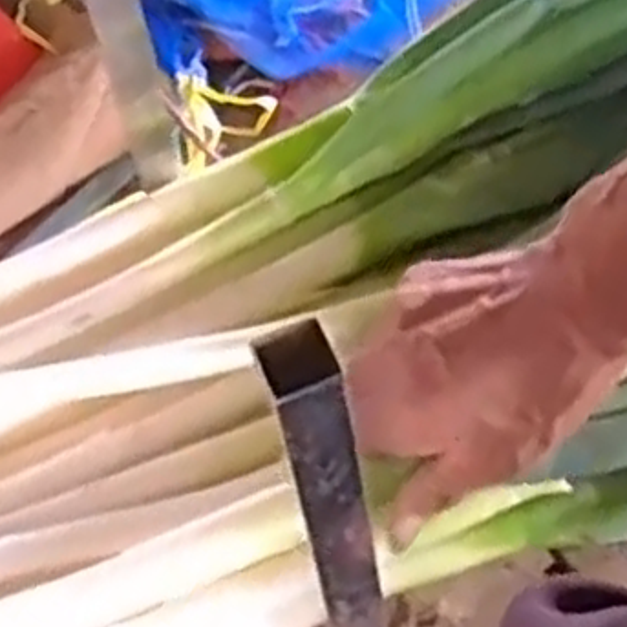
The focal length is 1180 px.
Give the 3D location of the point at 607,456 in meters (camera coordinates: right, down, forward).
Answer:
(0.136, 0.065, 0.561)

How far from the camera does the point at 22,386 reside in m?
0.615

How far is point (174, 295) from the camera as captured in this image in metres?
0.656

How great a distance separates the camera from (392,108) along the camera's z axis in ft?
2.070

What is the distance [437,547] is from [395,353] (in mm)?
133

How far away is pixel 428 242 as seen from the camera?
2.137 ft

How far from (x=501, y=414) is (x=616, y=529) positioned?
14.4 cm

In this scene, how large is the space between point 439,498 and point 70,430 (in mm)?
205

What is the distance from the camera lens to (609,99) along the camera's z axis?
623 mm

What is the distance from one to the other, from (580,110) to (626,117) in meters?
0.024

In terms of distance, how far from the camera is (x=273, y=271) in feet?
2.115

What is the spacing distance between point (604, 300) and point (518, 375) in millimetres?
46

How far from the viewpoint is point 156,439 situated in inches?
24.43

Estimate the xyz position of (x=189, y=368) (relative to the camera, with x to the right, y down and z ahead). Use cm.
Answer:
(-6.4, 2.7, 61.3)

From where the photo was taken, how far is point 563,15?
608mm

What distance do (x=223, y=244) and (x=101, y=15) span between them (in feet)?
0.460

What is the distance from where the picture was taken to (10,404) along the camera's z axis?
61.4 cm

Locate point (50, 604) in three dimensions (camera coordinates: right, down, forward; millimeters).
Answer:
(-123, 134, 572)
